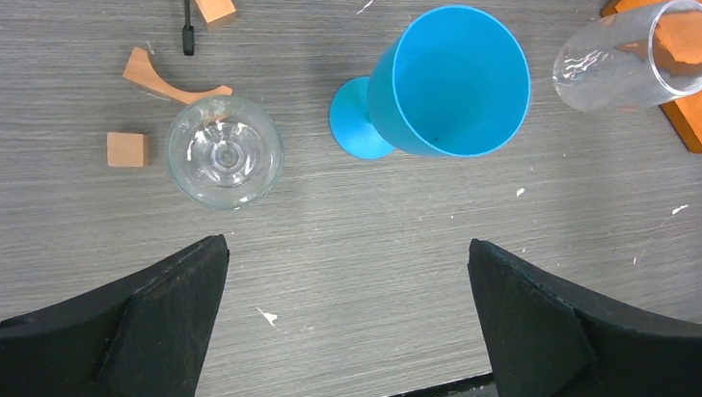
- Looking at this photo, is the blue goblet seen at (451, 81) or the spot at pixel (582, 204) farther from where the picture was taken?
- The spot at pixel (582, 204)
- In terms of distance to the camera, which is greater: the table seen at (61, 250) or the spot at pixel (681, 108)?
- The spot at pixel (681, 108)
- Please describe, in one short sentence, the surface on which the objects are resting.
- The objects are resting on a grey surface with a wood-grain pattern.
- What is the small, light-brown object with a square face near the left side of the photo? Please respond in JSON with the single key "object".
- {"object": "wooden block"}
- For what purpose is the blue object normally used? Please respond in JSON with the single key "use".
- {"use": "holding a beverage for drinking"}
